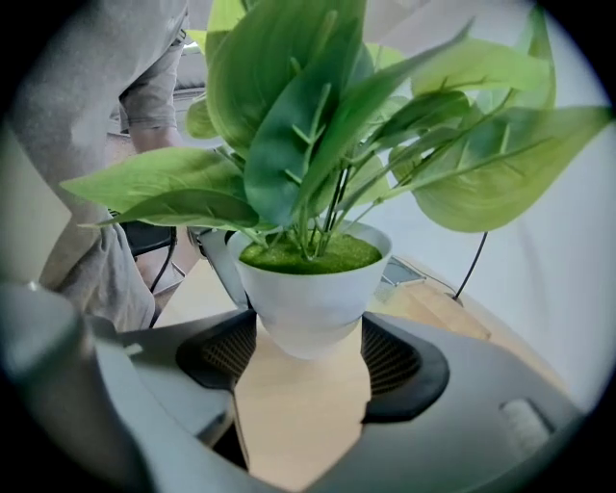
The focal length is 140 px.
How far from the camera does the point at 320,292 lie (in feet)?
0.24

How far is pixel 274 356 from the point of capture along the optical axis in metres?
0.18

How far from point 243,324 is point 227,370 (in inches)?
1.26

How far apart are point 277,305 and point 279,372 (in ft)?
0.55

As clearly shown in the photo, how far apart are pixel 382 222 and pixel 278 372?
968 millimetres

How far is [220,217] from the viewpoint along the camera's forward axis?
0.284ft

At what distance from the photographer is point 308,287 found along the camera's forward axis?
0.07m

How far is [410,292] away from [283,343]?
0.30 m

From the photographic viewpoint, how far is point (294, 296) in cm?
7.4

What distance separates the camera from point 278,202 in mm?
84

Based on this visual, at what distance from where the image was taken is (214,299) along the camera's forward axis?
256 mm

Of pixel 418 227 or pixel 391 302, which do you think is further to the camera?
pixel 418 227

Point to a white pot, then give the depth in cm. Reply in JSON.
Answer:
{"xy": [313, 295], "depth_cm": 7.3}

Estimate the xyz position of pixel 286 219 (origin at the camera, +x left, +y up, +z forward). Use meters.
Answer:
(0.015, 0.016, 0.091)

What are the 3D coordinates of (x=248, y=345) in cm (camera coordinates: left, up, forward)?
(4.7, -7.8, 9.5)

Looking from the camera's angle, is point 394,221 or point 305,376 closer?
point 305,376

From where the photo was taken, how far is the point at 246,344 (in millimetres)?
92

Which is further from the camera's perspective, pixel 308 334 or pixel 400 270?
pixel 400 270
